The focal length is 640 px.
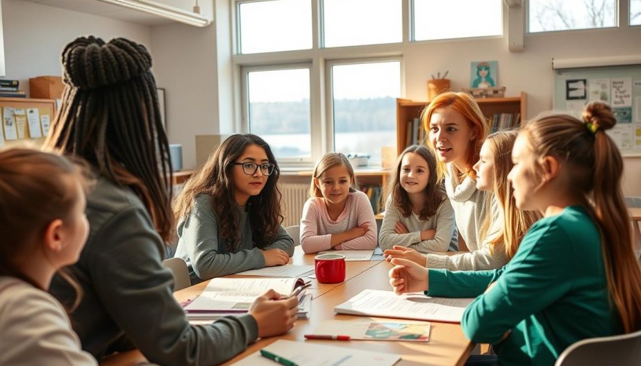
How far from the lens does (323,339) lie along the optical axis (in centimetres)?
146

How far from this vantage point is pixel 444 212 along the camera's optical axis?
290cm

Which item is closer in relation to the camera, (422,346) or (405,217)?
(422,346)

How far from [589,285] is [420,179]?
1.64 metres

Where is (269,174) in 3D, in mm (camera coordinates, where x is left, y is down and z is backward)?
(214, -35, -2685)

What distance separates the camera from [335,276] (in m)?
2.08

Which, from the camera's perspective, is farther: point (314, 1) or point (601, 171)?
point (314, 1)

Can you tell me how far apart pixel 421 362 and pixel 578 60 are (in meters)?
4.76

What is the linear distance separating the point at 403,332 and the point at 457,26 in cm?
489

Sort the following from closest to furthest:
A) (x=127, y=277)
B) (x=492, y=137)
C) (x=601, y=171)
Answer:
(x=127, y=277)
(x=601, y=171)
(x=492, y=137)

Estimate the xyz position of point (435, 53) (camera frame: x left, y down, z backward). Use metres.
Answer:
(-1.05, -1.19, -5.85)

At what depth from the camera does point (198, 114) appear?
21.4ft

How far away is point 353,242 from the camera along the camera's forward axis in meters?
2.87

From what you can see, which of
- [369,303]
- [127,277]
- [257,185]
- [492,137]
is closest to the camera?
[127,277]

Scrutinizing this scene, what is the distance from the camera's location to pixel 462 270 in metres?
2.15

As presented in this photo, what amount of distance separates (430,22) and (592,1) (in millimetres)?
1390

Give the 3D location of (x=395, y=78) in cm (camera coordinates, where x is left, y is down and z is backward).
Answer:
(-73, -103, -625)

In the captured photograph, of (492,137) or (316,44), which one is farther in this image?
(316,44)

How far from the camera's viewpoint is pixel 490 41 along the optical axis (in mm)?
5687

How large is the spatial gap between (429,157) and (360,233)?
1.67ft

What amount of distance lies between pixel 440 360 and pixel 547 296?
263mm

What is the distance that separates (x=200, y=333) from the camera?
4.11ft

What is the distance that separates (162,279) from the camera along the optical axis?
114cm
